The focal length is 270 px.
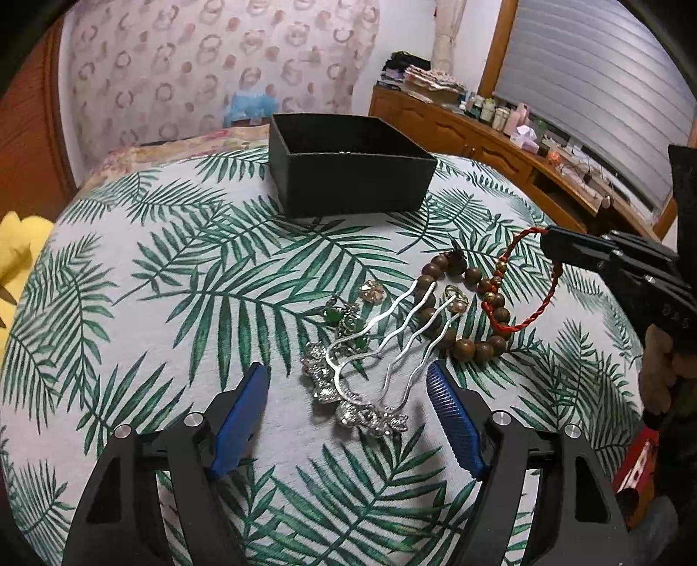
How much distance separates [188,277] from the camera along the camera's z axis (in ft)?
0.499

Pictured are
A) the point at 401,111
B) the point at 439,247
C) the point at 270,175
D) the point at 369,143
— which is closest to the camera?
the point at 439,247

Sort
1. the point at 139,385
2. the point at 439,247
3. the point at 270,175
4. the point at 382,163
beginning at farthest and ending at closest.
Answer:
the point at 270,175 → the point at 439,247 → the point at 382,163 → the point at 139,385

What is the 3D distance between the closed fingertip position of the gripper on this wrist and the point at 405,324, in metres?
0.046

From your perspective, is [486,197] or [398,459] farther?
[486,197]

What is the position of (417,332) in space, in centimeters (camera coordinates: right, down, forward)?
(4.0, 2.1, 15.0)

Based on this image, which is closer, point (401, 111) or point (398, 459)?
point (398, 459)

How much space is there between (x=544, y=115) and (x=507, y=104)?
1.116ft

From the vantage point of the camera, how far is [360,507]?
0.092m

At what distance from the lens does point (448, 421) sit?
9.0 cm

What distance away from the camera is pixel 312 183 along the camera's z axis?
182 mm

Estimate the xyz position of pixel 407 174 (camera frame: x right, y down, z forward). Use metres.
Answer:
(0.048, -0.100, 0.201)

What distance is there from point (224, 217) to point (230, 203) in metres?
0.020

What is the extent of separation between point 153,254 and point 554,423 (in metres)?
0.309

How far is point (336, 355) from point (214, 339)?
0.221ft

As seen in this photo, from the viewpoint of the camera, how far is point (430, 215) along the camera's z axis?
24.4 centimetres

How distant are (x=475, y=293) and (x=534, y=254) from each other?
133 millimetres

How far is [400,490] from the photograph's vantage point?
99 millimetres

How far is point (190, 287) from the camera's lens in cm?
14.8

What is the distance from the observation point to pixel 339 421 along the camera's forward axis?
115 millimetres

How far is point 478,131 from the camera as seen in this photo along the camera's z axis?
110.7cm

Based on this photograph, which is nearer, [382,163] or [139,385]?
[139,385]

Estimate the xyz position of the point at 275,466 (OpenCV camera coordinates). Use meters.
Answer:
(-0.033, 0.075, 0.098)

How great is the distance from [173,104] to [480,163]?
1975 mm

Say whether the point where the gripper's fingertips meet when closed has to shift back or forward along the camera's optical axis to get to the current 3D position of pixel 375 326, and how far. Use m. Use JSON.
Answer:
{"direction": "forward", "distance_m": 0.023}

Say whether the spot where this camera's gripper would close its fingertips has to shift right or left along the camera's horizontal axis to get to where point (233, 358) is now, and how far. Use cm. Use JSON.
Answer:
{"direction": "left", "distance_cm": 5.9}

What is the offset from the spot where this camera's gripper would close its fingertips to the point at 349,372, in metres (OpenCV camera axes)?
(0.000, 0.004, 0.004)
